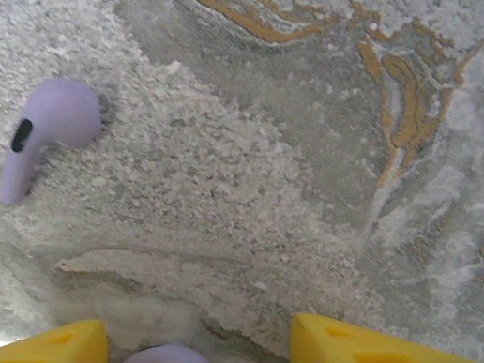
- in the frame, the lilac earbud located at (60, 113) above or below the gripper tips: Above.
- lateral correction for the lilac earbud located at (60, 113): Left.
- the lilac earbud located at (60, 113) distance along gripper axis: 0.3 inches.
